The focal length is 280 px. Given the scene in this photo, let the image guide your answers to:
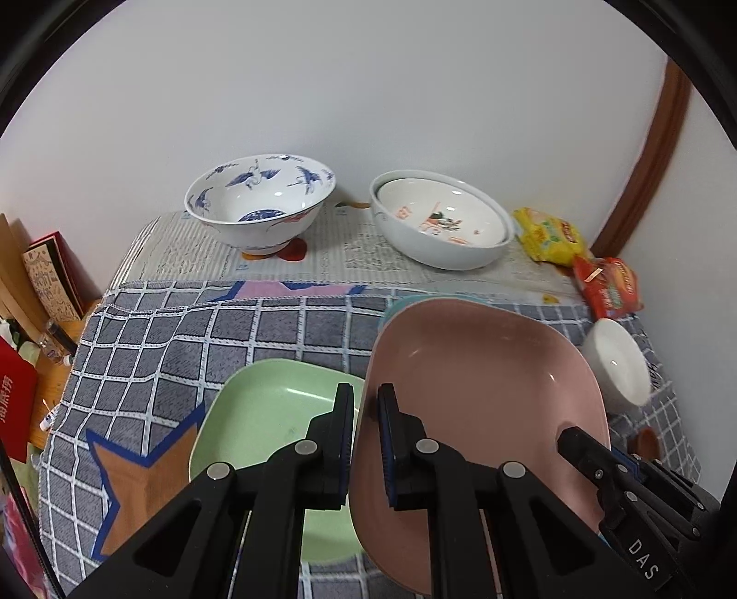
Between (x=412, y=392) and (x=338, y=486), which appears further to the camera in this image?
(x=412, y=392)

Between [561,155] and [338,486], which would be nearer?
[338,486]

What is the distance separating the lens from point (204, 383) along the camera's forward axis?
211 mm

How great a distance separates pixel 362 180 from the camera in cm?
40.1

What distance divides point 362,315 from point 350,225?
0.581ft

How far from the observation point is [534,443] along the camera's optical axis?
13.0 centimetres

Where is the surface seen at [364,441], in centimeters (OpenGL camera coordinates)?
(0.0, -4.9, -10.9)

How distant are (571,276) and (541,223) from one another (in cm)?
11.4

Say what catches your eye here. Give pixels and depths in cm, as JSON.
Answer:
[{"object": "orange motif", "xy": [441, 220], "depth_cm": 40.3}, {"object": "white wall", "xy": [368, 92], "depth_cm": 29.2}, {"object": "light green rounded-square plate", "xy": [271, 424], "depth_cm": 20.5}, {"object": "pale printed paper", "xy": [344, 249], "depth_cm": 34.8}]

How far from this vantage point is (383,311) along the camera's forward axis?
27.7 cm

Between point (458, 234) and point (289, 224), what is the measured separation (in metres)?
0.242

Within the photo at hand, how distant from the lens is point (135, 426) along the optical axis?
0.527 feet

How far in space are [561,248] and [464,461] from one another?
45.6 centimetres

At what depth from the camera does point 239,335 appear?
9.21 inches

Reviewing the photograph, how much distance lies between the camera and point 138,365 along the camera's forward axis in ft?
0.672

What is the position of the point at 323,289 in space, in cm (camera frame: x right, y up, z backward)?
(-4.1, 3.2, -28.5)

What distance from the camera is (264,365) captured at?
214mm

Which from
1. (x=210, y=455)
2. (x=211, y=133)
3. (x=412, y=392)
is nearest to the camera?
(x=412, y=392)
